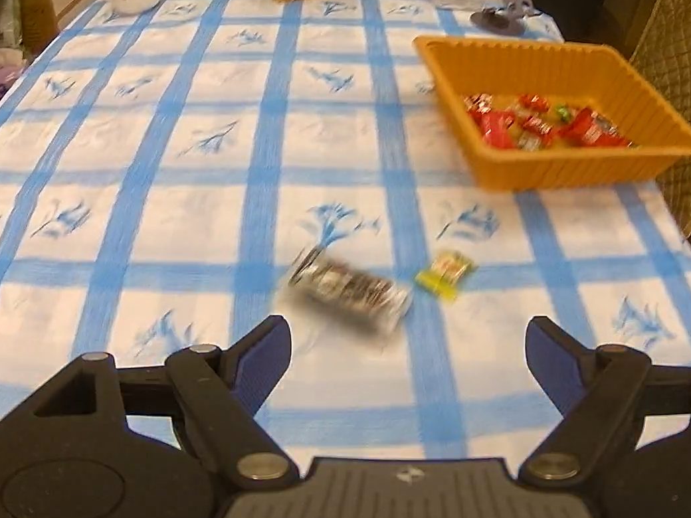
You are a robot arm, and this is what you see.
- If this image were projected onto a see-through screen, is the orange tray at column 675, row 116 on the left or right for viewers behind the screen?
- Left.
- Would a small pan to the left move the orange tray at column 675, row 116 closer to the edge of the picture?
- Yes.
